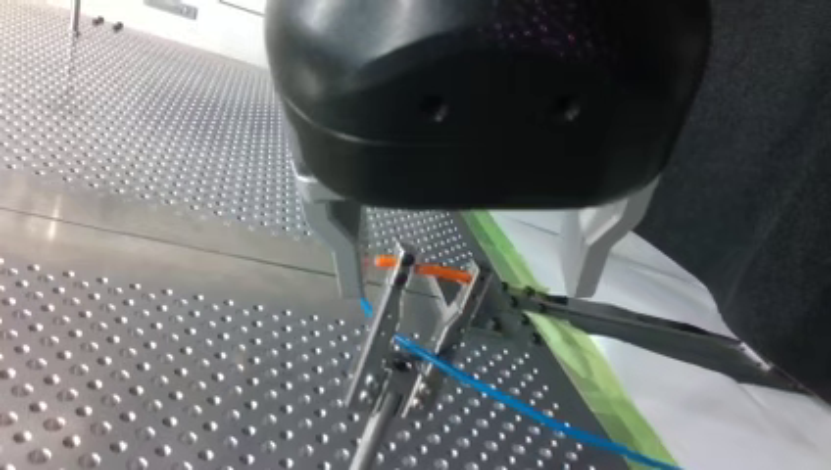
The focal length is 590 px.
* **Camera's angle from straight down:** 68 degrees
